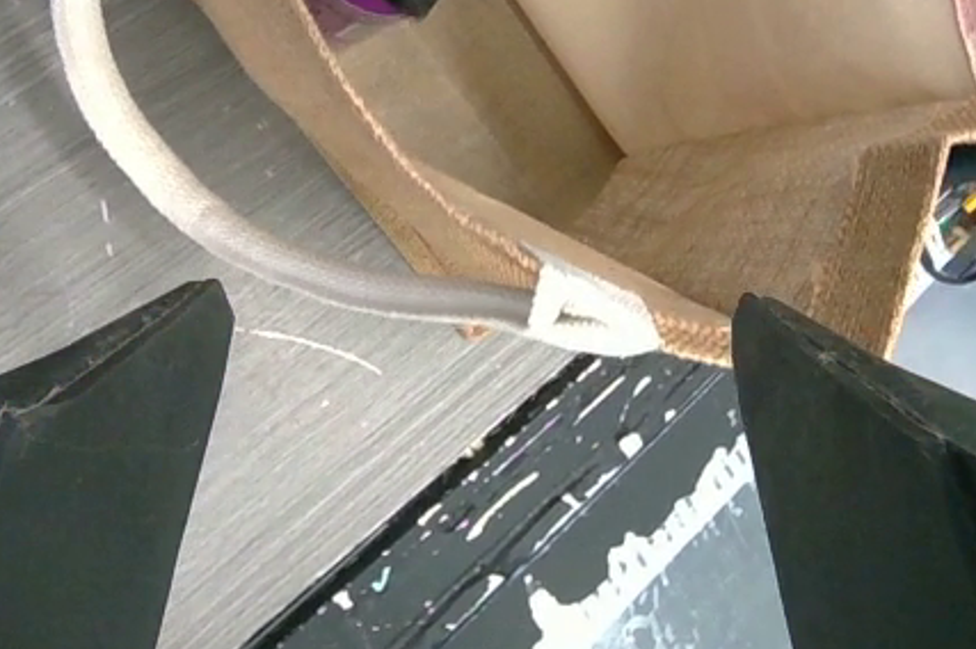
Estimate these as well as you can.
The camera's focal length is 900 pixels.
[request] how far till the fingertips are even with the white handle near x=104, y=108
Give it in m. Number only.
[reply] 0.120
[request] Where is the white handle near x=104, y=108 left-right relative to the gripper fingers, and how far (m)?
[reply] 0.120 left
